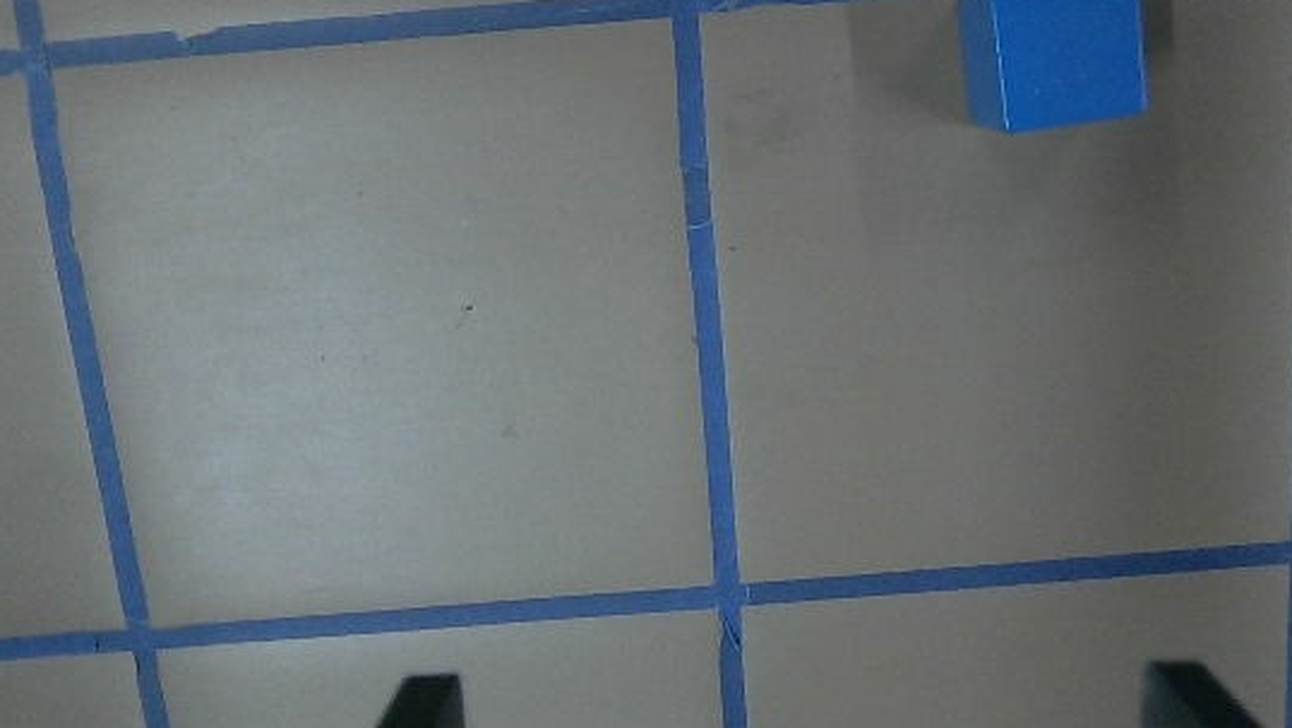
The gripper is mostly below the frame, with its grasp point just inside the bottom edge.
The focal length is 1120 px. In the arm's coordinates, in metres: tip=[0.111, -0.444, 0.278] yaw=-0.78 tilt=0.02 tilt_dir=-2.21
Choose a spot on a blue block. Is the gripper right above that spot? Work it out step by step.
Blue block: at (1053, 44)
Spot straight below the gripper: (743, 345)
Error right in the picture ≈ 0.105 m
Error up in the picture ≈ 0.109 m
Picture right, in the arm's axes = (cos(yaw), sin(yaw)) = (cos(-0.78), sin(-0.78)) = (0.711, -0.703)
Picture up, in the arm's axes = (-sin(yaw), cos(yaw)) = (0.703, 0.711)
Move = error right × picture right + error up × picture up = 0.105 × (0.711, -0.703) + 0.109 × (0.703, 0.711) = (0.151, 0.004) m
New position = tip + move = (0.111, -0.444) + (0.151, 0.004) = (0.262, -0.440) m
Length of the move = √(0.151² + 0.004²) = 0.151 m
Lined up (within 0.02 m)? 0.151 ≥ 0.02, so no
